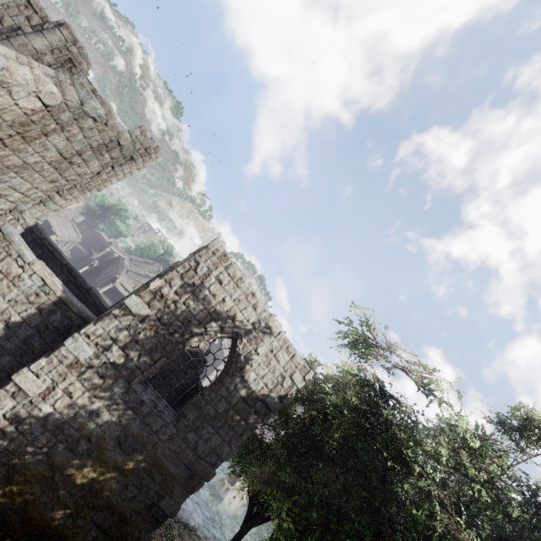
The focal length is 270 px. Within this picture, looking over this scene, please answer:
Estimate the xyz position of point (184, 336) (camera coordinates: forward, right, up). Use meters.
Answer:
(8.31, -2.64, -2.01)

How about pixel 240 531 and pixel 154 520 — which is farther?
pixel 240 531

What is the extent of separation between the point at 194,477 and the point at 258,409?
2.69m

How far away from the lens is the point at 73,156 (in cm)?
963

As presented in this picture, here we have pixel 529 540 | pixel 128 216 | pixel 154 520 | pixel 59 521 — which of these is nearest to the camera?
pixel 529 540

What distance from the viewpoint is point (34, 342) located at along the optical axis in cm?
795

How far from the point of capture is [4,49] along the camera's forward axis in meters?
5.91

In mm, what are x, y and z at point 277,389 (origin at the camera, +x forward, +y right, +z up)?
(9484, 252, -4164)

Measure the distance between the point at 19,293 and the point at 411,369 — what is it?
10.9 meters

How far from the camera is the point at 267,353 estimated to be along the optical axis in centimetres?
934

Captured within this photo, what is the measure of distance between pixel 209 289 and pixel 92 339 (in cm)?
341

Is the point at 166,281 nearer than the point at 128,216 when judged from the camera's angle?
Yes

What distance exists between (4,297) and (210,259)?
19.1ft

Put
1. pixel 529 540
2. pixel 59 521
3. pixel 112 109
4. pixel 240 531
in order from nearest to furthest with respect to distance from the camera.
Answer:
1. pixel 529 540
2. pixel 59 521
3. pixel 112 109
4. pixel 240 531

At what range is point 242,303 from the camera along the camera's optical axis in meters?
9.01

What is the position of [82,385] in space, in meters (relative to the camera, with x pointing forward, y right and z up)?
(7.32, -5.09, -3.10)

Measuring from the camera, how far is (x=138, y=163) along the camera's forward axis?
12477 millimetres

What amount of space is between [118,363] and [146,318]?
1.41 m

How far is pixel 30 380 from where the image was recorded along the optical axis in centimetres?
684

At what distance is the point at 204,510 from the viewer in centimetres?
2411

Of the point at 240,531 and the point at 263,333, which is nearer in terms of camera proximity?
the point at 263,333

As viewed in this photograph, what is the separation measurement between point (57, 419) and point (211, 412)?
13.3 ft

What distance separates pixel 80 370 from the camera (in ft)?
24.0
